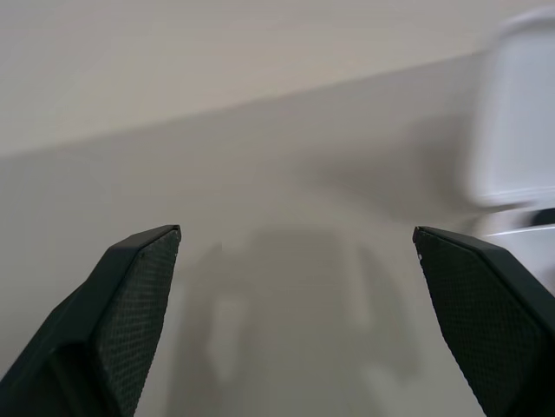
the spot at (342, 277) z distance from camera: 143 mm
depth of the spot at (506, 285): 65 mm
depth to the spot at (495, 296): 67 mm
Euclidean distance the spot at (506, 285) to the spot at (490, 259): 8 mm
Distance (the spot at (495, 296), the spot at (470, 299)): 8 mm
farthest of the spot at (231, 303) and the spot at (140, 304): the spot at (231, 303)
